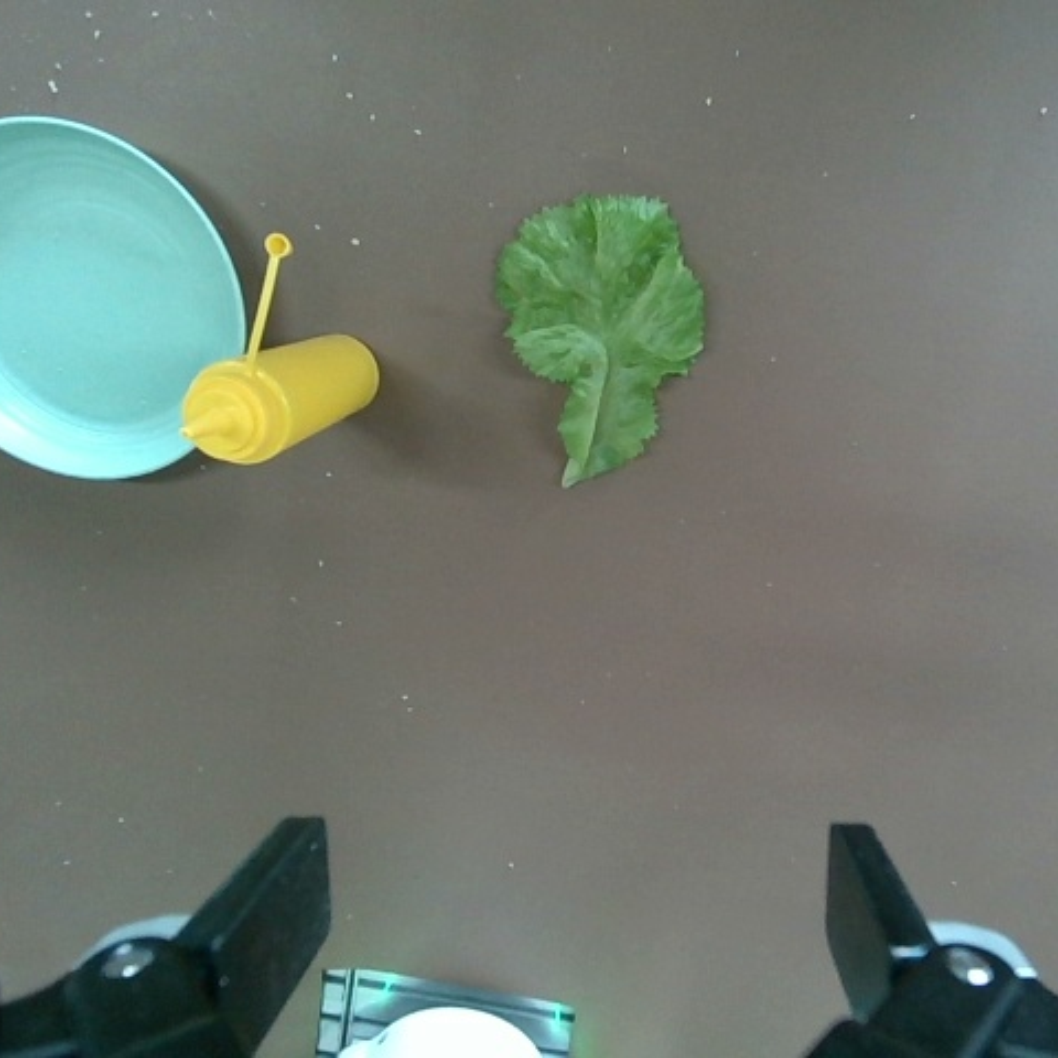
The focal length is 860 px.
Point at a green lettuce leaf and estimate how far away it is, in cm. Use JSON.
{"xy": [600, 327], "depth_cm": 49.7}
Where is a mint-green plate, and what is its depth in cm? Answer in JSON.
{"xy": [65, 287], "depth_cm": 49.5}
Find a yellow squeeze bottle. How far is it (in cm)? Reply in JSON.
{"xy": [285, 400], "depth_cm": 38.3}
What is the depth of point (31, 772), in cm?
60.2
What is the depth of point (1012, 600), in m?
0.557
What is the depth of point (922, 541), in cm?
54.5
